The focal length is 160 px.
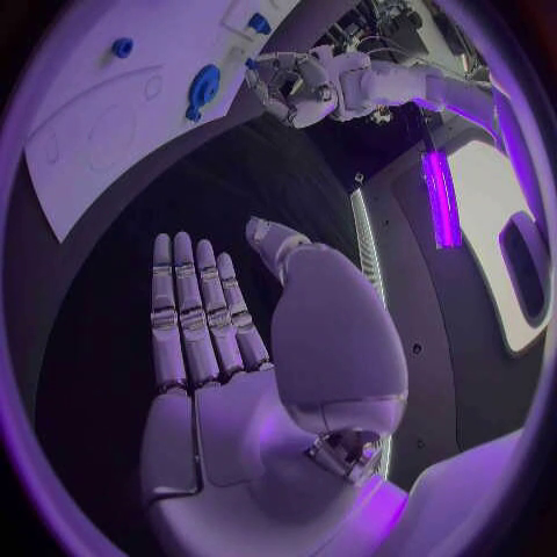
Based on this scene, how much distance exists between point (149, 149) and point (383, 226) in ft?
8.968

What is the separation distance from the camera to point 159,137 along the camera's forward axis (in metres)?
0.155

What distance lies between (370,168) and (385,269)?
191.6 cm

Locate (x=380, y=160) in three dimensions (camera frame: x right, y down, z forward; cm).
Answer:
(210.6, -188.7, 236.5)

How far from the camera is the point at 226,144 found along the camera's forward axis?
1.238 feet

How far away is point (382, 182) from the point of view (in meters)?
2.348

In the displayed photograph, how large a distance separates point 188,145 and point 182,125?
0.093 m

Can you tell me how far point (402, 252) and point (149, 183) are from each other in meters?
2.395

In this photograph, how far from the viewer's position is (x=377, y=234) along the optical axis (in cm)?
211.7

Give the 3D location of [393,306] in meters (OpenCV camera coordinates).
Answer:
(1.408, 0.268, 1.520)

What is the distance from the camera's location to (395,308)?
4.928ft

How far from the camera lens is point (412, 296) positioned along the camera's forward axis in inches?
53.43

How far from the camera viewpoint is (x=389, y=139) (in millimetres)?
2034

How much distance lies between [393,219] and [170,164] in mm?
2689

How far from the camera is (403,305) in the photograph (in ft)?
4.666

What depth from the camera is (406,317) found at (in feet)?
4.394

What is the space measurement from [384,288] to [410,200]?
123.4 cm

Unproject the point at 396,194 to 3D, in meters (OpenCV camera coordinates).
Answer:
(2.028, -1.125, 1.996)
